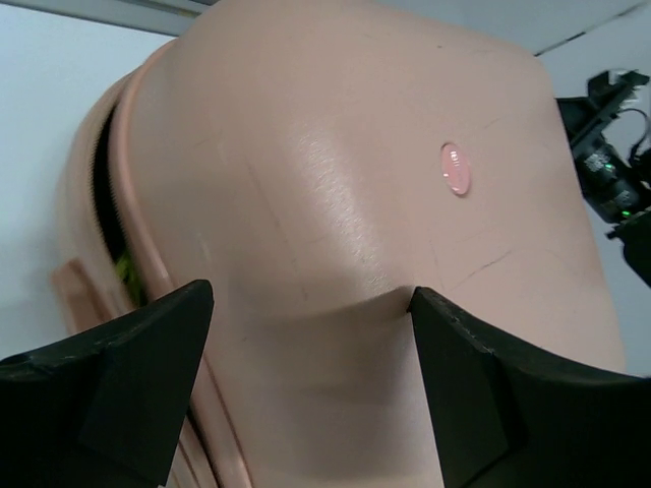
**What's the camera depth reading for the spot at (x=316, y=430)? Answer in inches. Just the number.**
5.6

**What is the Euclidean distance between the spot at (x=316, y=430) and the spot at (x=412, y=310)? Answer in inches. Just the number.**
2.2

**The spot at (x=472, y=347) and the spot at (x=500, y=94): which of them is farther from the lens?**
spot at (x=500, y=94)

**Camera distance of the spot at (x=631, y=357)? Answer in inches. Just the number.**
30.0

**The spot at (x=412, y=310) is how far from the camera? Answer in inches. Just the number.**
5.8

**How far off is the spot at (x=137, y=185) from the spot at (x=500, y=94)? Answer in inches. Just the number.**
9.2

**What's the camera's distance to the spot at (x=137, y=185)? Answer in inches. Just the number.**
5.6

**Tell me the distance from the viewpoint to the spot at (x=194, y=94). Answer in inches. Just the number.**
5.5

